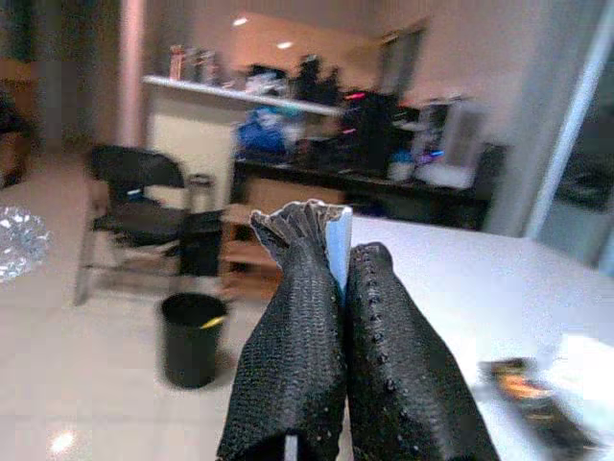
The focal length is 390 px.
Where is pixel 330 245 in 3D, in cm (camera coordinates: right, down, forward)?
(0.5, 0.4, 8.8)

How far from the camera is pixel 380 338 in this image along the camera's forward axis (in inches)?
2.45

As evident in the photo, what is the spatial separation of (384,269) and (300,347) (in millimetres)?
28

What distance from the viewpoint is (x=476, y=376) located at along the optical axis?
0.415 meters

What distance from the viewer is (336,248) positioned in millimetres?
86

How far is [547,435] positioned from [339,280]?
1.202 ft

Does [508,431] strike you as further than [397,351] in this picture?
Yes

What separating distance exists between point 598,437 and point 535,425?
63 millimetres

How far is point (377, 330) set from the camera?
0.209 ft

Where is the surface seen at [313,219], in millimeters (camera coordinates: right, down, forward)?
(2, -2, 100)

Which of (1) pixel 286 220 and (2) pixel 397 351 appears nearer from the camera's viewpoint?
(2) pixel 397 351

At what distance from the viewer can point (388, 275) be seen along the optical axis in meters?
0.078

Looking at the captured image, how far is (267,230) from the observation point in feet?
0.367

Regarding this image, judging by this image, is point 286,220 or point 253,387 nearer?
point 253,387

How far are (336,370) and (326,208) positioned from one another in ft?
0.170

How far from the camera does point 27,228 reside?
26.2 centimetres

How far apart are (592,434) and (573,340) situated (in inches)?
6.73

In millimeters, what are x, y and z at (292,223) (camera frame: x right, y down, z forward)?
(-4, -1, 105)

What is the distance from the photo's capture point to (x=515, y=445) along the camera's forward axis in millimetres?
342

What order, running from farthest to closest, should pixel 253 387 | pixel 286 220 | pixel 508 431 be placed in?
1. pixel 508 431
2. pixel 286 220
3. pixel 253 387

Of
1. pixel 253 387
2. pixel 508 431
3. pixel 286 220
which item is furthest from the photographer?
pixel 508 431

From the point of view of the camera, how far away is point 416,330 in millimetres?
64
